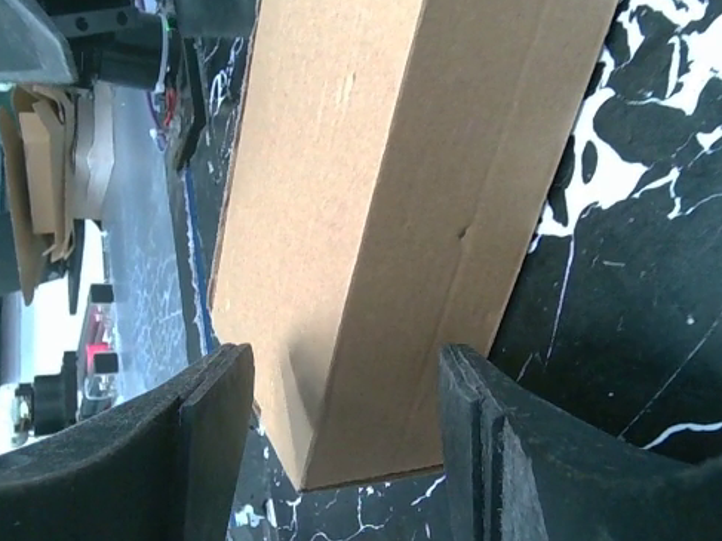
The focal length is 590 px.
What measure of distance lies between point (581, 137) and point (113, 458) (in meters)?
0.121

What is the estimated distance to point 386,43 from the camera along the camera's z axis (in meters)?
0.123

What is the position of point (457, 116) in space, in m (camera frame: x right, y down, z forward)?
(0.021, -0.033, 0.126)

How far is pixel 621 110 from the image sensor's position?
131mm

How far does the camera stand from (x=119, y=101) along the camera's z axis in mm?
802

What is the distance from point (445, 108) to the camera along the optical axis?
12.4 centimetres

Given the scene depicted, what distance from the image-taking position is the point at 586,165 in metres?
0.139

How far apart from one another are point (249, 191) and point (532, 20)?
10.0 cm

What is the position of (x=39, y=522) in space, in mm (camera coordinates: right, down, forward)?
(-34, 27, 61)

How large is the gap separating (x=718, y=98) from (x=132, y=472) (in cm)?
12.4

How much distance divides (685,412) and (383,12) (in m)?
0.104

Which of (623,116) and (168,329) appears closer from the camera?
(623,116)

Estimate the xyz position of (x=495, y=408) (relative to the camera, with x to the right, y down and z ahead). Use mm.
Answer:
(23, 23, 98)

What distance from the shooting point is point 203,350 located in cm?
40.5

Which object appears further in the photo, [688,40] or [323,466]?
[323,466]

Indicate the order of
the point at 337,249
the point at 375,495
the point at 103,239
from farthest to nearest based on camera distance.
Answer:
the point at 103,239 > the point at 375,495 > the point at 337,249

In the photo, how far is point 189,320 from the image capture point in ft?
1.487

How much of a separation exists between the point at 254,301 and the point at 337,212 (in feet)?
0.187

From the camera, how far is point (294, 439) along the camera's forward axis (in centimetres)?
15.4

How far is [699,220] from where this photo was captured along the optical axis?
0.377 feet

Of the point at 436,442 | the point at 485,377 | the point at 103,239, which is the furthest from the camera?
the point at 103,239

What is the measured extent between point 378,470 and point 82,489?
0.332 feet
